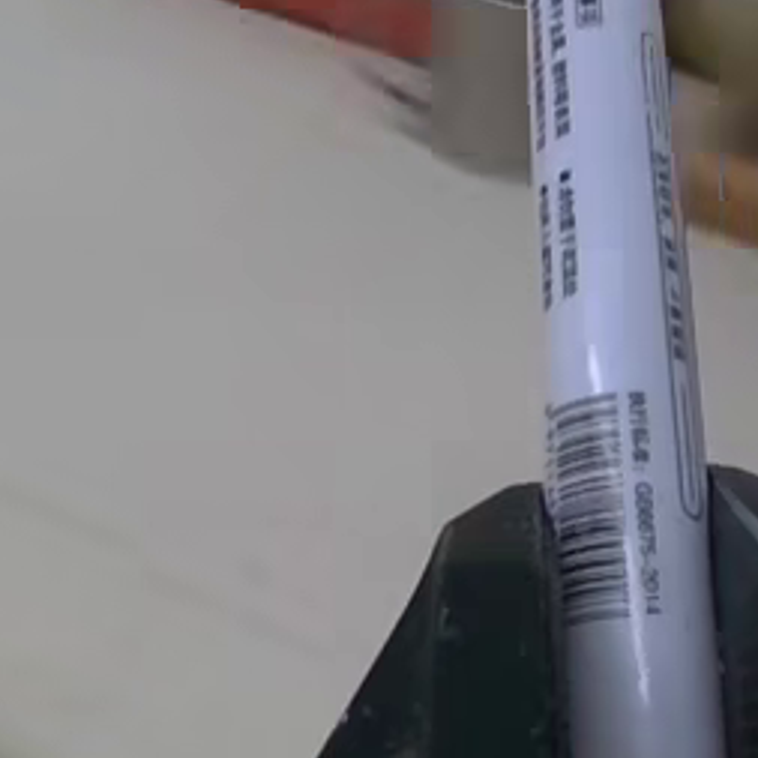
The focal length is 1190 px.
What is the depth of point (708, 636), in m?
0.087
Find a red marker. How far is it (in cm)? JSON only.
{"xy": [624, 376], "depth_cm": 9.5}
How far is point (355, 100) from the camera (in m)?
0.516
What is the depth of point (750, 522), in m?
0.084
